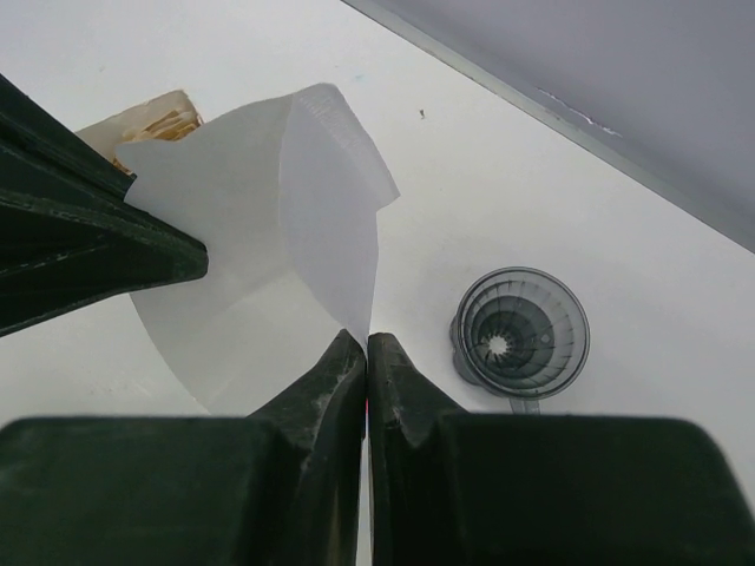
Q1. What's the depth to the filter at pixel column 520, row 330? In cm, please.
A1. 42.2 cm

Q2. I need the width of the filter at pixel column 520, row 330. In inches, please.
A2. 4.1 in

